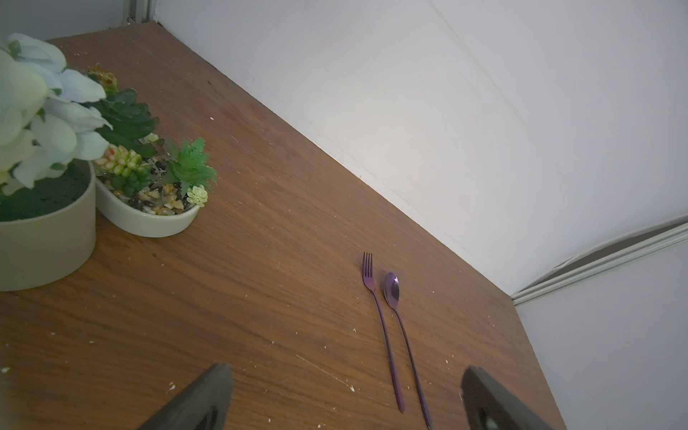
Relative to the camera, the purple fork at x=366, y=271 sits at a depth of 44.2 cm.
The purple fork at x=366, y=271 lies to the gripper's right.
